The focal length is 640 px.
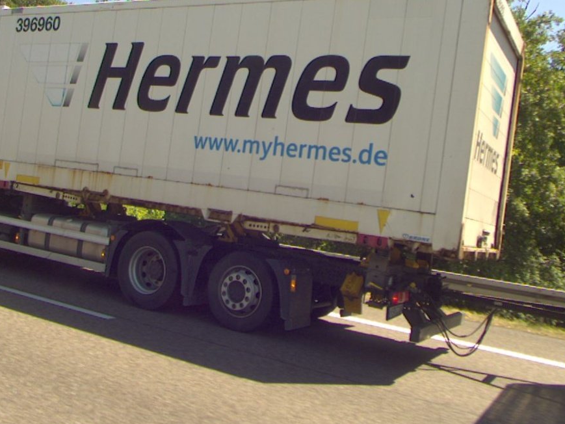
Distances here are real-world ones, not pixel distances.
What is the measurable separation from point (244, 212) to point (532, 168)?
3081mm

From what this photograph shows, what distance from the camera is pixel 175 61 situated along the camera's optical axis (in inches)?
317

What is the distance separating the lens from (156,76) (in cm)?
811

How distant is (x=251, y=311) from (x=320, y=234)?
127cm

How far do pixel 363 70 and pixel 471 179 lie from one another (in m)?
1.59

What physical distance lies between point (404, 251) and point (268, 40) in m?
2.82

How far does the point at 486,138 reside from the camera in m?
6.38

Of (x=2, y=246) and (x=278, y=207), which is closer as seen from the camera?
(x=278, y=207)

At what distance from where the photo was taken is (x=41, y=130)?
29.8 ft

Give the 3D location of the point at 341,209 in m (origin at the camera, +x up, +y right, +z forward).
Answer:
(0.02, 0.63, 7.00)

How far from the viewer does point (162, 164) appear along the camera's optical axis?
8061mm

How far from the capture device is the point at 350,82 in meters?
6.98

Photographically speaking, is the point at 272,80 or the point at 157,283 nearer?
the point at 272,80

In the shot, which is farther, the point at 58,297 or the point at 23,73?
the point at 23,73

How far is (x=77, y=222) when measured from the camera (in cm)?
890

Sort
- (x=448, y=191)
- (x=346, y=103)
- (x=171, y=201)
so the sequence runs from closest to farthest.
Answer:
(x=448, y=191), (x=346, y=103), (x=171, y=201)

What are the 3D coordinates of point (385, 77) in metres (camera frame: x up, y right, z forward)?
(1.35, 1.06, 6.74)

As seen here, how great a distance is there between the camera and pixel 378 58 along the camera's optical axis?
686 cm

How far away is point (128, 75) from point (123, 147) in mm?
928

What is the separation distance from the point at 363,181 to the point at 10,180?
5535 mm

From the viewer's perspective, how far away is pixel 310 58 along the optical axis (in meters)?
7.19

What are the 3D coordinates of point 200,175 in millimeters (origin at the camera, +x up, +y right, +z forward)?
(425, -1011, 7809)

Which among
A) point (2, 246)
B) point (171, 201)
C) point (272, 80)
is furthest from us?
point (2, 246)
